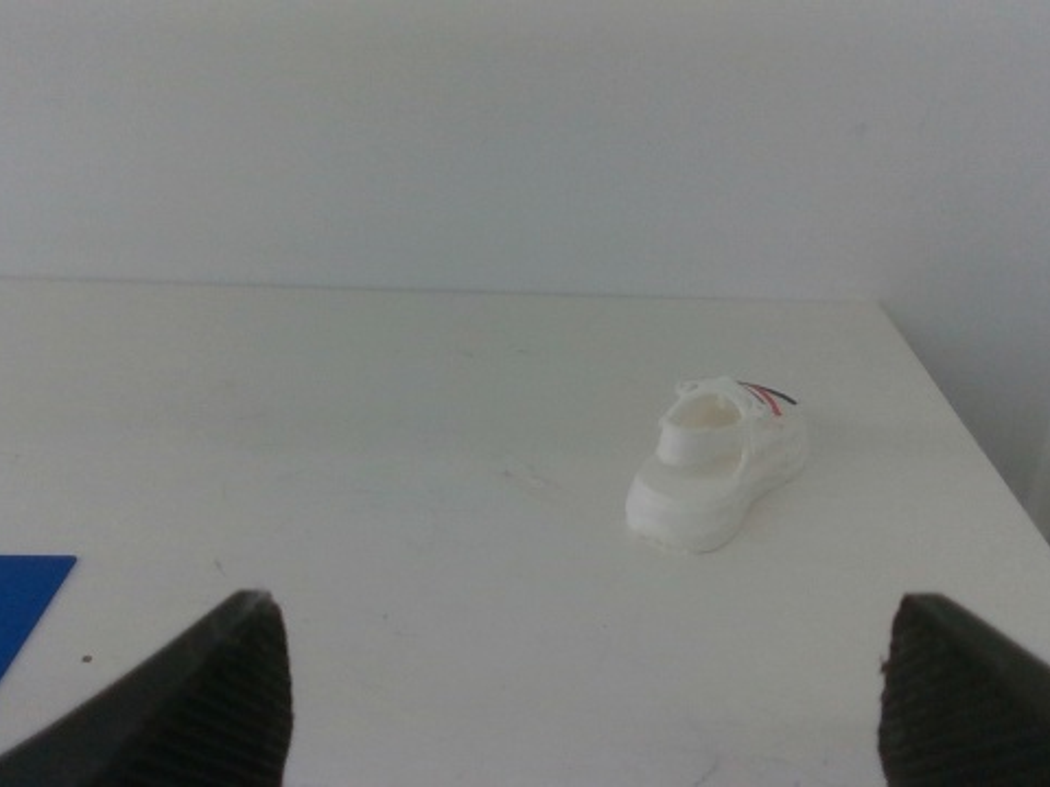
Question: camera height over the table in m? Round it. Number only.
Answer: 0.24

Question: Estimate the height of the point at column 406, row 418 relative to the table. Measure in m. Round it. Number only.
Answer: 0.00

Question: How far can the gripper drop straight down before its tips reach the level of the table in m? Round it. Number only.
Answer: 0.16

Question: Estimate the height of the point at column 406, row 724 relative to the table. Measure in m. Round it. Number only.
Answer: 0.00

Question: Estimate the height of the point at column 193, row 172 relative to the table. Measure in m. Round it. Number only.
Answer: 0.07

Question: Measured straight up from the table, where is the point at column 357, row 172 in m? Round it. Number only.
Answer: 0.08

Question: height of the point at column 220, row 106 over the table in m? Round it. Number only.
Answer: 0.11

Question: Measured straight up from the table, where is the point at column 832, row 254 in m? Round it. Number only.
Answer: 0.03

